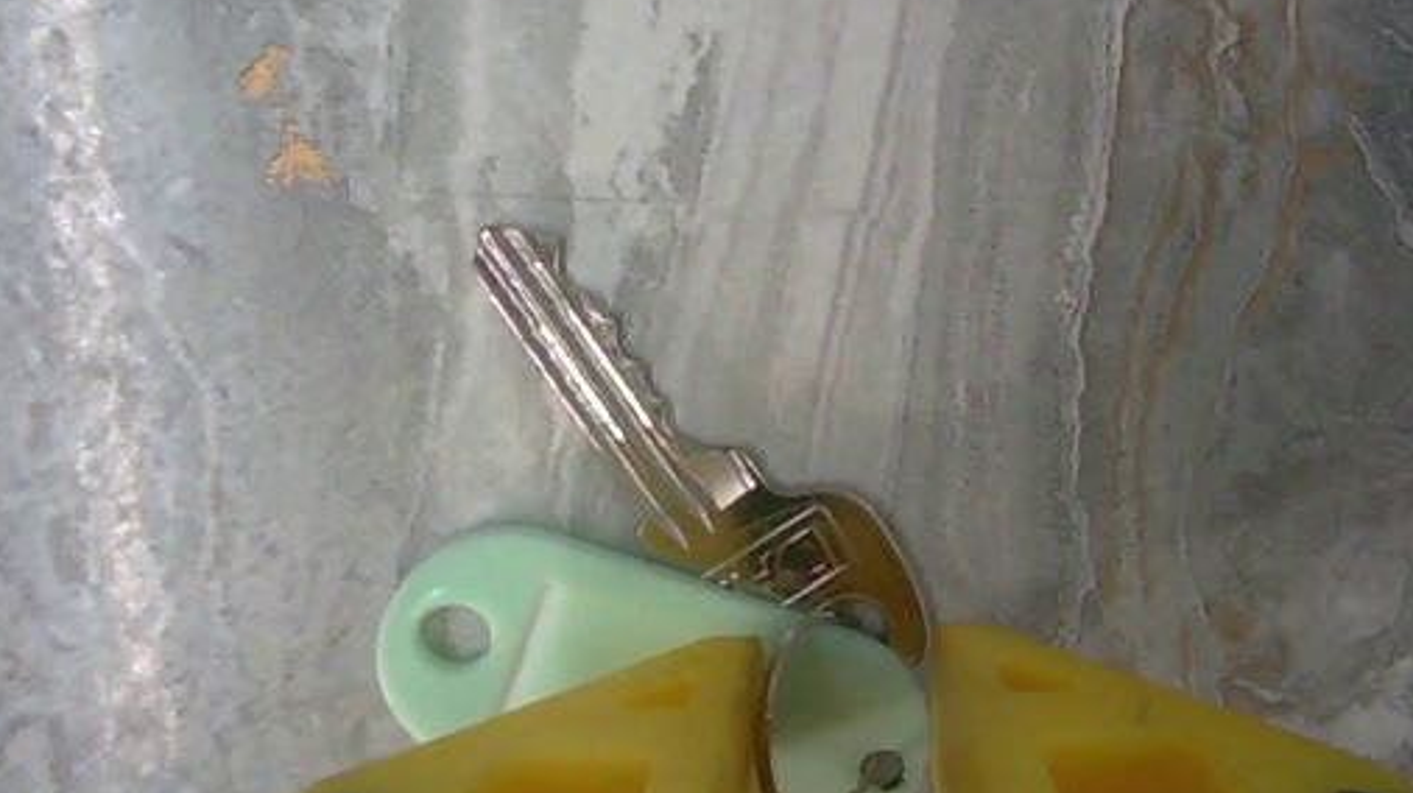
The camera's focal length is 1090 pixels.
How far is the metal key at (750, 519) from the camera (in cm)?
9.7
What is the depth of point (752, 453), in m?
0.097
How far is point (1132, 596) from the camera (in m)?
0.103
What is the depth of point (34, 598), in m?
0.089
